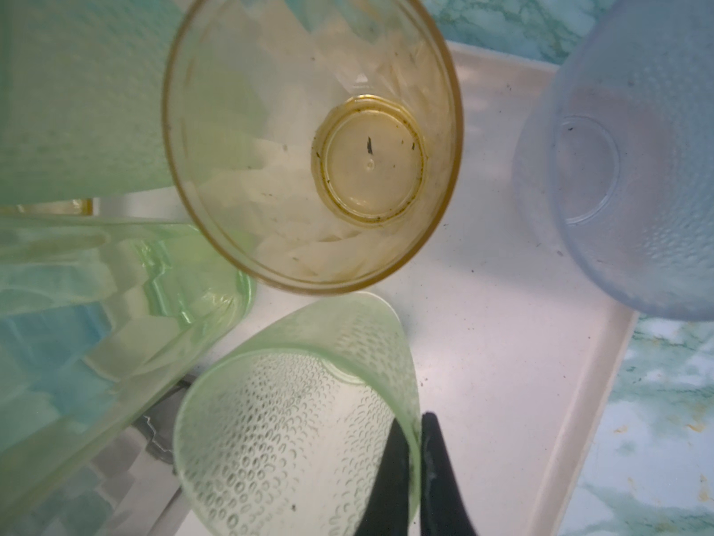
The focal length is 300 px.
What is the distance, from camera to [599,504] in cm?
15.7

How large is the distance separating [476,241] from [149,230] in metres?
0.14

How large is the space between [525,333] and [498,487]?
3.57 inches

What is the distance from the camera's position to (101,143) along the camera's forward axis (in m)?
0.09

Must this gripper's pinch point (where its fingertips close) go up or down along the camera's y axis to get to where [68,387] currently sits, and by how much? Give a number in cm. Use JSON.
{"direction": "up", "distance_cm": 2.0}

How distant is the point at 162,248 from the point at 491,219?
0.459 feet

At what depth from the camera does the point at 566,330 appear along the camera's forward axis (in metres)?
0.14

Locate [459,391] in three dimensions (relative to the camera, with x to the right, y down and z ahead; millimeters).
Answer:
(58, 64, 160)

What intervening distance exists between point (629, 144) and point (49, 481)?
0.714 ft

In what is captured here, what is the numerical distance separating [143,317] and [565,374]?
0.610 ft

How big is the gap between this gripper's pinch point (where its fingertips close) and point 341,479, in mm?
42

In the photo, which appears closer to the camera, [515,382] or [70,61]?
[70,61]

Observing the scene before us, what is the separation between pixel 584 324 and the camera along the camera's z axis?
0.14 meters

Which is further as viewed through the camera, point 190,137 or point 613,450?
point 613,450

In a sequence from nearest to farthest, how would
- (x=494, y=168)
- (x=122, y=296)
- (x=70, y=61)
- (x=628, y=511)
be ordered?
(x=70, y=61) < (x=122, y=296) < (x=494, y=168) < (x=628, y=511)

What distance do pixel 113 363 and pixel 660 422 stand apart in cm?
24.4

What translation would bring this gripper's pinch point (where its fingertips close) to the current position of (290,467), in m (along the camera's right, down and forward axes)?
(-0.039, 0.023, 0.027)

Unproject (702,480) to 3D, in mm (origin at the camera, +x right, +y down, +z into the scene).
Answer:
(193, 113, 140)

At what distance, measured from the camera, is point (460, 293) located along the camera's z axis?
149 mm

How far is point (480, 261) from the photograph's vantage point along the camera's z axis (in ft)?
0.47

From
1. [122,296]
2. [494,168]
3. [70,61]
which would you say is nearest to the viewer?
[70,61]

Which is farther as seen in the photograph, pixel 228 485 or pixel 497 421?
pixel 497 421

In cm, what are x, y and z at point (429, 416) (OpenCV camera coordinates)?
(2.3, 4.2, 8.9)

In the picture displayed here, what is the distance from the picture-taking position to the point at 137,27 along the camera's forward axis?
3.32 inches

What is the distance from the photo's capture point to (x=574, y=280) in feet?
0.44

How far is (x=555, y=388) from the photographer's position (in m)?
0.15

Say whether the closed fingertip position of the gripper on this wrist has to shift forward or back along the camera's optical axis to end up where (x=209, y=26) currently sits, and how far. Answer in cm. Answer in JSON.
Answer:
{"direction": "back", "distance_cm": 1.8}
